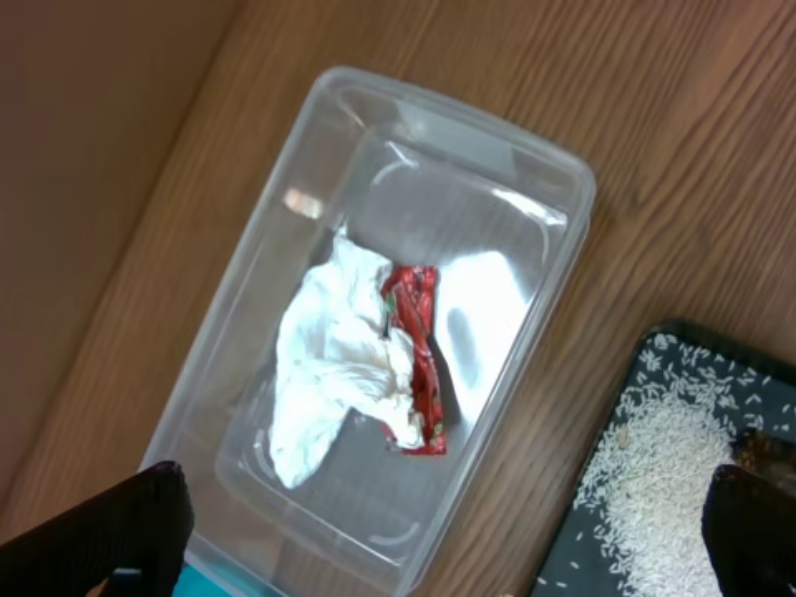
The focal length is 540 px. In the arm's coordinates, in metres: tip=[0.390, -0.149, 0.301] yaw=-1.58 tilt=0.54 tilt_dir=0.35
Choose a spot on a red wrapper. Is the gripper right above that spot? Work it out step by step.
Red wrapper: at (407, 291)
Going straight down, the gripper lands at: (533, 373)
Offset right in the image ≈ -0.091 m
Offset up in the image ≈ 0.060 m
Image right, in the arm's axes = (cos(yaw), sin(yaw)) = (cos(-1.58), sin(-1.58)) = (-0.009, -1.000)
Image up, in the arm's axes = (-sin(yaw), cos(yaw)) = (1.000, -0.009)
Move = offset right × image right + offset up × image up = -0.091 × (-0.009, -1.000) + 0.060 × (1.000, -0.009) = (0.061, 0.090) m
New position = tip + move = (0.390, -0.149) + (0.061, 0.090) = (0.451, -0.059) m
Distance to move = √(0.061² + 0.090²) = 0.109 m
Lined up (within 0.02 m)? 0.109 ≥ 0.02, so no
